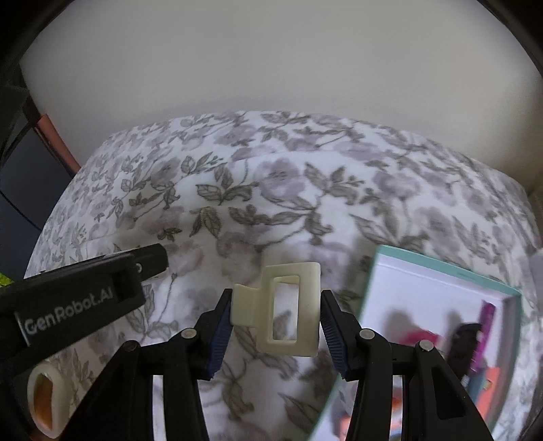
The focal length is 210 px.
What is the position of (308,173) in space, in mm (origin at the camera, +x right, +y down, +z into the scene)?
(42, -83, 253)

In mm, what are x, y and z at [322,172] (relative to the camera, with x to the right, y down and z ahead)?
(60, -85, 252)

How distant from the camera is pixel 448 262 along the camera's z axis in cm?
17.5

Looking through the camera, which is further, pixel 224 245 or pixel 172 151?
pixel 172 151

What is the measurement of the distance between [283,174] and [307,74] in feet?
0.70

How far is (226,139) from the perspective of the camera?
324 mm

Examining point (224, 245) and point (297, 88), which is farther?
point (297, 88)

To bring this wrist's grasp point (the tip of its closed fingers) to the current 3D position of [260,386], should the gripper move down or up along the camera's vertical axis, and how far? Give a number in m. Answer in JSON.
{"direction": "down", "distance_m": 0.093}

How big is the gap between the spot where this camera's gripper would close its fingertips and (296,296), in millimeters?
63

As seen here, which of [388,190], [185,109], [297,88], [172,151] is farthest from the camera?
[185,109]

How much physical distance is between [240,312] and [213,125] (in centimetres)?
37.9

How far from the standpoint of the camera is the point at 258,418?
0.13 metres

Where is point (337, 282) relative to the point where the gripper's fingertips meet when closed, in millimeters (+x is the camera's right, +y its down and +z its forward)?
(57, 4, 59)

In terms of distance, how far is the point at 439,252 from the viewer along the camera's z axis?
0.596 feet

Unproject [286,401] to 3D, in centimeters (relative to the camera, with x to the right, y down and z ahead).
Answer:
(0.9, 14.0, 14.1)

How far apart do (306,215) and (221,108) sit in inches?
13.35

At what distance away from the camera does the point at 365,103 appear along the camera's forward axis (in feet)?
0.94

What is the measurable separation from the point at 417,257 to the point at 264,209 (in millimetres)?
170

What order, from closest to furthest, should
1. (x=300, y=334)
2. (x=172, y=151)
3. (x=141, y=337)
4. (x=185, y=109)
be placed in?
(x=300, y=334) < (x=141, y=337) < (x=172, y=151) < (x=185, y=109)

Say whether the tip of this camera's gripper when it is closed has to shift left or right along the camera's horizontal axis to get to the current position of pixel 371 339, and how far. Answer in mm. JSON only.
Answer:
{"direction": "right", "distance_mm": 36}

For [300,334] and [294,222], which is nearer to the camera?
[300,334]

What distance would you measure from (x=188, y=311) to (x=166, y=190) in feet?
0.63

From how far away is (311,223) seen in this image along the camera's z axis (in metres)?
0.22

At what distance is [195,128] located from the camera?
1.217 ft

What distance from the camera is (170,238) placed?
23.9 centimetres

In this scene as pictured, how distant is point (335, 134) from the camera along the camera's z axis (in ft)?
0.96

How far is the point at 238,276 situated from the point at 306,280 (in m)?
0.11
